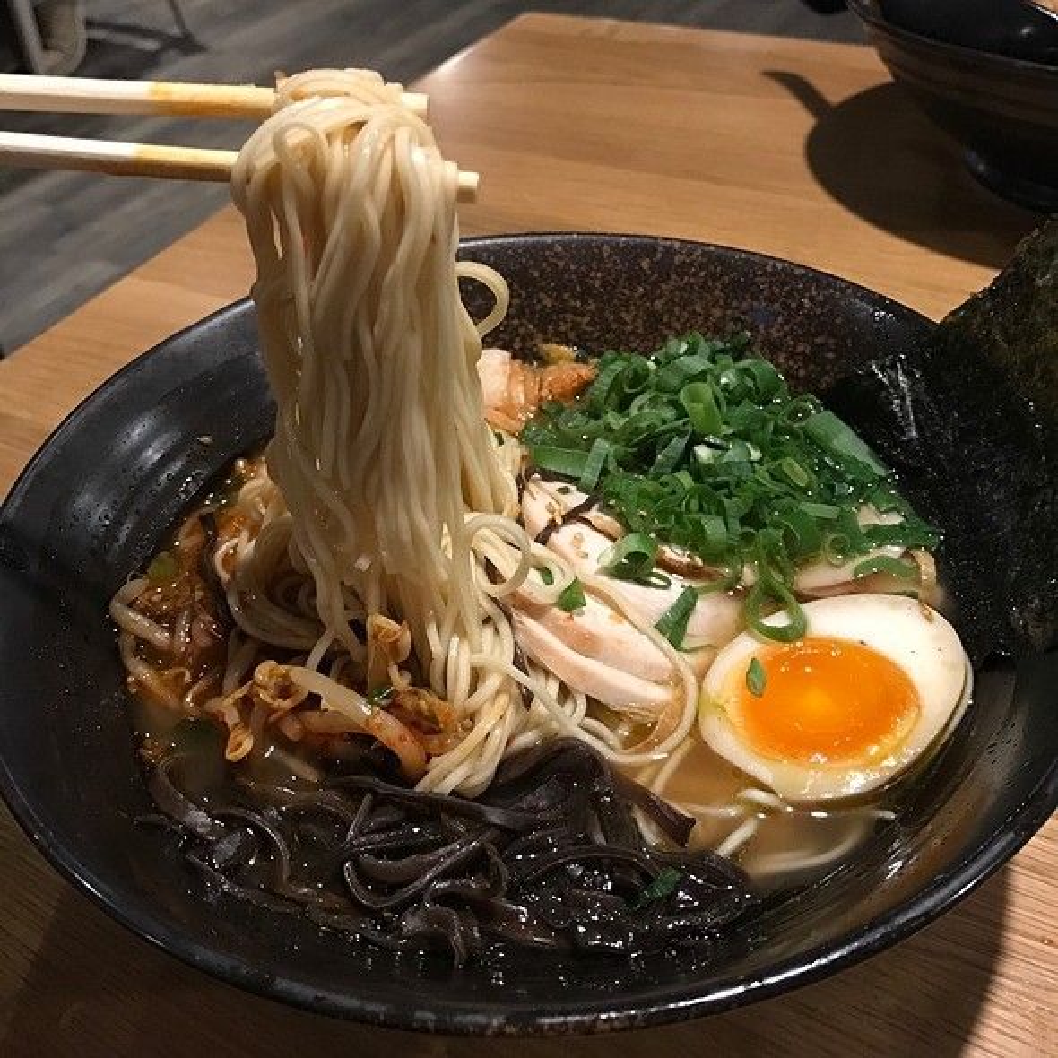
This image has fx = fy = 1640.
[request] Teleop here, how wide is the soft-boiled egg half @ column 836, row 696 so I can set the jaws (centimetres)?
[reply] 3.7cm
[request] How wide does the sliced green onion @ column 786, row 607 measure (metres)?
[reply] 0.014m
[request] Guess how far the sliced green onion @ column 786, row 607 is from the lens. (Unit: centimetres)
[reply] 32.7cm
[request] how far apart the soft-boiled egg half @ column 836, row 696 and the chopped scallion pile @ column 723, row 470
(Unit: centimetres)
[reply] 5.3cm
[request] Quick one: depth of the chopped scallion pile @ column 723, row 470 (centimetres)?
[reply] 33.5cm
